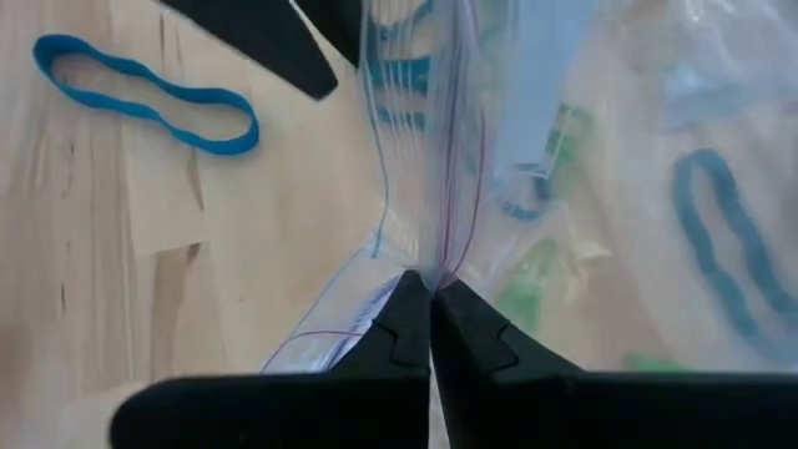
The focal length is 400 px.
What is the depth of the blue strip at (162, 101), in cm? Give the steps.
Actual size ≈ 16.0 cm
Edges: (34, 56), (259, 135)
Size in the image = √((259 − 34)² + (135 − 56)²) = 238 px
Depth = focal length × actual size ÷ size in the image = 400 × 16.0 ÷ 238 = 26.9 cm
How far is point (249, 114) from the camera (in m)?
0.280
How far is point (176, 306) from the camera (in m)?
0.240
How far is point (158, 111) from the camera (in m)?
0.280
